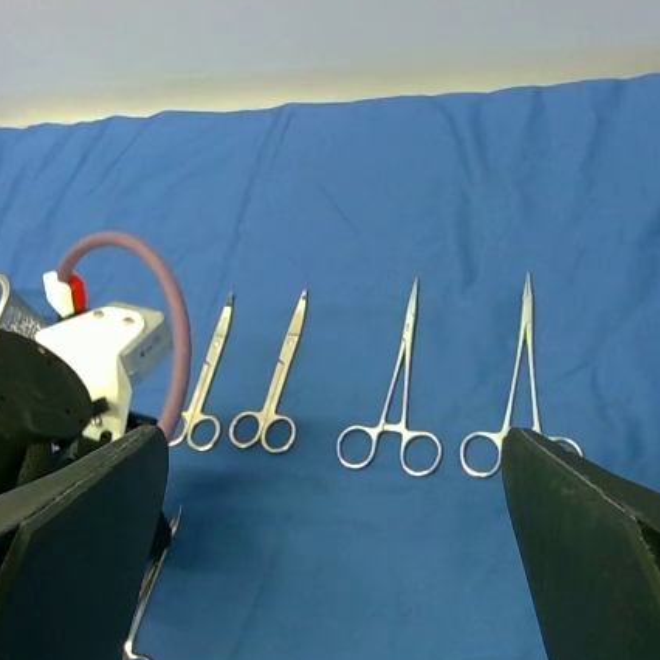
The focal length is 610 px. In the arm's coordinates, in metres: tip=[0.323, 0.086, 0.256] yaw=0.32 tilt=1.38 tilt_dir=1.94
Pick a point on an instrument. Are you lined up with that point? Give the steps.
Instrument: pixel (388, 426)
Going straight down, the gripper lands at: (441, 585)
Error right in the image ≈ -0.027 m
Error up in the image ≈ 0.105 m
Image right, in the arm's axes = (cos(yaw), sin(yaw)) = (cos(0.32), sin(0.32)) = (0.949, 0.315)
Image up, in the arm's axes = (-sin(yaw), cos(yaw)) = (-0.315, 0.949)
Move = error right * image right + error up * image up = -0.027 * (0.949, 0.315) + 0.105 * (-0.315, 0.949) = (-0.059, 0.091) m
Goal = tip + move = (0.323, 0.086) + (-0.059, 0.091) = (0.264, 0.177) m
Distance to move = sqrt((-0.059)^2 + 0.091^2) = 0.108 m
Lined up (within 0.02 m)? 0.108 >= 0.02, so no
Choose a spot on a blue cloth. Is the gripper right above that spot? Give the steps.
Blue cloth: pixel (329, 595)
Going straight down, the gripper lands at: (441, 585)
Error right in the image ≈ -0.070 m
Error up in the image ≈ -0.004 m
Image right, in the arm's axes = (cos(yaw), sin(yaw)) = (cos(0.32), sin(0.32)) = (0.949, 0.315)
Image up, in the arm's axes = (-sin(yaw), cos(yaw)) = (-0.315, 0.949)
Move = error right * image right + error up * image up = -0.070 * (0.949, 0.315) + (-0.004) * (-0.315, 0.949) = (-0.065, -0.026) m
Goal = tip + move = (0.323, 0.086) + (-0.065, -0.026) = (0.258, 0.060) m
Distance to move = sqrt((-0.065)^2 + (-0.026)^2) = 0.070 m
Lined up (within 0.02 m)? 0.070 >= 0.02, so no
